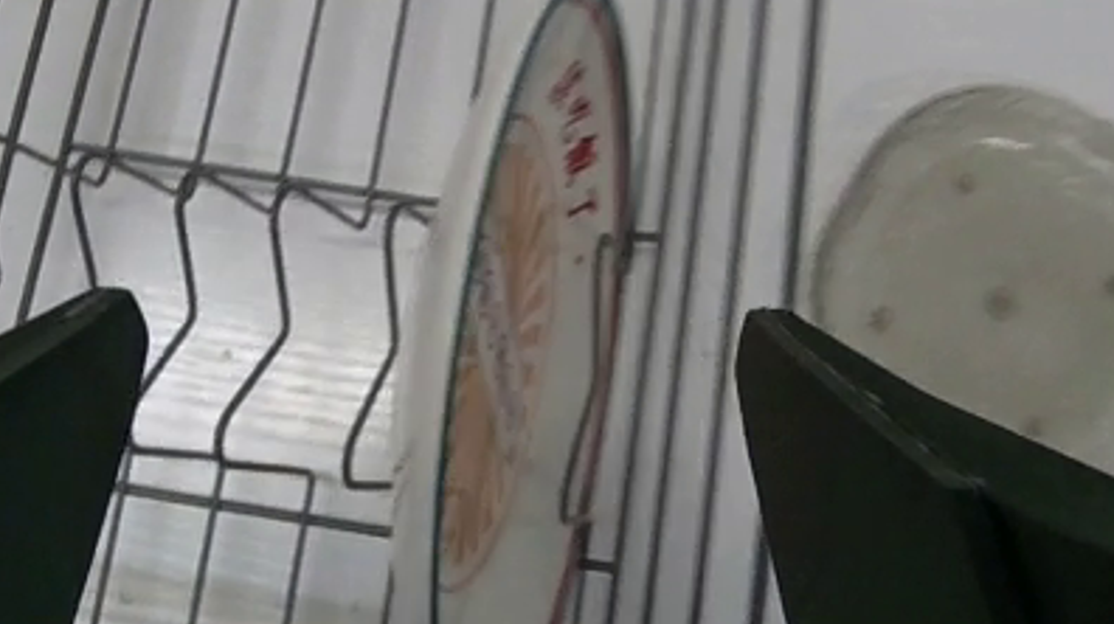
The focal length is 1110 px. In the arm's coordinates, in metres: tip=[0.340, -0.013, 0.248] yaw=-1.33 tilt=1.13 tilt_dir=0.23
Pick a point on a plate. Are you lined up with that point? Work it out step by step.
Plate: pixel (507, 358)
Spot straight below the gripper: (434, 356)
Error right in the picture ≈ 0.018 m
Error up in the picture ≈ 0.011 m
Picture right, in the arm's axes = (cos(yaw), sin(yaw)) = (cos(-1.33), sin(-1.33)) = (0.238, -0.971)
Picture up, in the arm's axes = (-sin(yaw), cos(yaw)) = (0.971, 0.238)
Move = error right × picture right + error up × picture up = 0.018 × (0.238, -0.971) + 0.011 × (0.971, 0.238) = (0.015, -0.015) m
New position = tip + move = (0.340, -0.013) + (0.015, -0.015) = (0.355, -0.028) m
Length of the move = √(0.015² + (-0.015)²) = 0.021 m
Lined up (within 0.02 m)? 0.021 ≥ 0.02, so no
